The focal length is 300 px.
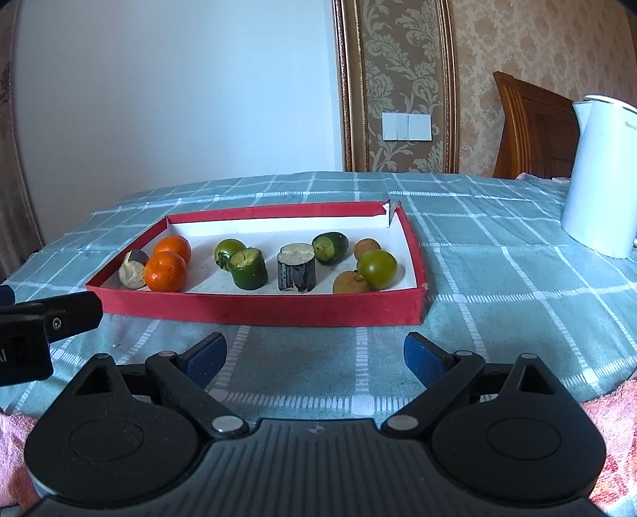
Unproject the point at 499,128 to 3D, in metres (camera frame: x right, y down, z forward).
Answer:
(0.728, -0.541, 0.923)

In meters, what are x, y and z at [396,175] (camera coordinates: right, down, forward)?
(0.177, -0.197, 0.618)

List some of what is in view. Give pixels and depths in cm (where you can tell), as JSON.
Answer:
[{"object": "red tray", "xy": [258, 308], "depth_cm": 21.3}, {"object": "wooden headboard", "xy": [533, 127], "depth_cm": 82.1}, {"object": "white kettle", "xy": [601, 175]}]

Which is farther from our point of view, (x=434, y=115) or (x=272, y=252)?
(x=434, y=115)

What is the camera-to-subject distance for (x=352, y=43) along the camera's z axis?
0.680m

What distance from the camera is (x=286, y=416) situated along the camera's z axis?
154mm

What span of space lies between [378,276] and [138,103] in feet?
3.148

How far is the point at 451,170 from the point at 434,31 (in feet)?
1.637

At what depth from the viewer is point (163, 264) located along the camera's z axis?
0.255m

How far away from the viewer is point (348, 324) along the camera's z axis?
0.216m

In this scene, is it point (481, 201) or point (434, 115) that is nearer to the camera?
point (481, 201)

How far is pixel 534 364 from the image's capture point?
0.071m

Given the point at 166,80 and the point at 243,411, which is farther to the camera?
the point at 166,80

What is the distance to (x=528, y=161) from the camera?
2.771 ft

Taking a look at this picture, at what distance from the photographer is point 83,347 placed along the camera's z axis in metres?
0.202

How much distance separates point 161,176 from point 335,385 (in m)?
0.945

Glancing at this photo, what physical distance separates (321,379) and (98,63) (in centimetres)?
114.8

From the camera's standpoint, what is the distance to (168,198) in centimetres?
61.0
